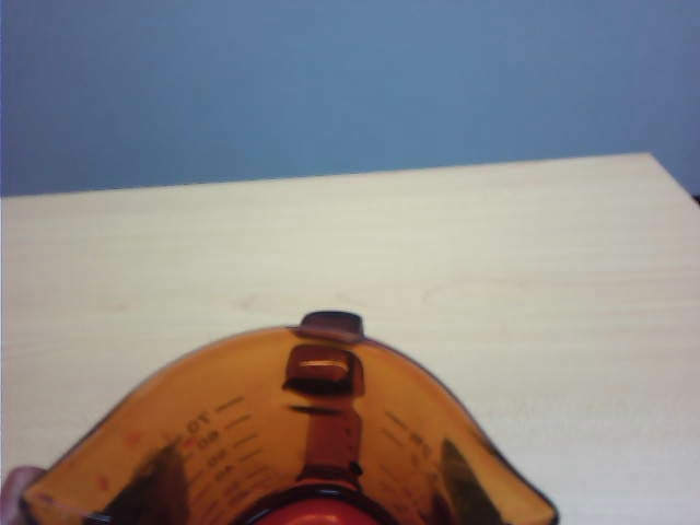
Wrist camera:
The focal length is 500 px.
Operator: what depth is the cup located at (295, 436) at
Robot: 9.8 centimetres
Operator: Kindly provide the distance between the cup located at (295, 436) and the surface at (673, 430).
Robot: 22.8 centimetres
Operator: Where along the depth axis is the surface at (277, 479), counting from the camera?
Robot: 10.4 centimetres
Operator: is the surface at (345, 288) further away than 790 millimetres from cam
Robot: no
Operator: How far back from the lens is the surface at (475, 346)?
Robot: 30.2 centimetres
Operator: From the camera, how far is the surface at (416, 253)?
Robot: 38.7 centimetres
